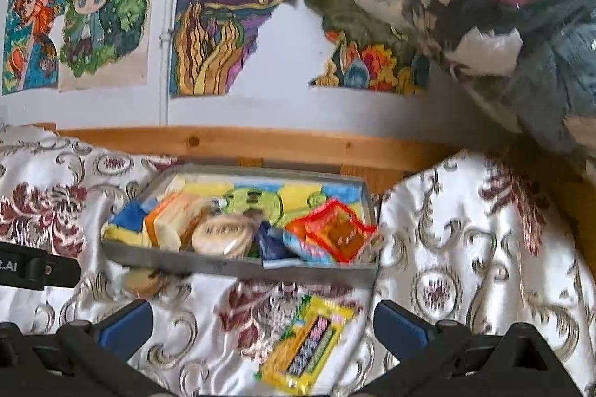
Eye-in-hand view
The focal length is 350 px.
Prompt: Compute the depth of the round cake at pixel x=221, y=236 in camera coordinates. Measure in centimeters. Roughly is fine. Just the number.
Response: 42

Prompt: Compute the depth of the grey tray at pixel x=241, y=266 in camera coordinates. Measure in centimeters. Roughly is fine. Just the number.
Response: 39

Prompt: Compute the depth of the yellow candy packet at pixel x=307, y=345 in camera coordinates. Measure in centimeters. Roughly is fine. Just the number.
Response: 32

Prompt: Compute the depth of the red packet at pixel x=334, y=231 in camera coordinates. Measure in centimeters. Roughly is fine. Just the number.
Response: 46

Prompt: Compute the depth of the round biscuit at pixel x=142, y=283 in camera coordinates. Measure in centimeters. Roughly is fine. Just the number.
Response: 40

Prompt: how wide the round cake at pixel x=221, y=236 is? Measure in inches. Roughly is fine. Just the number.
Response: 3

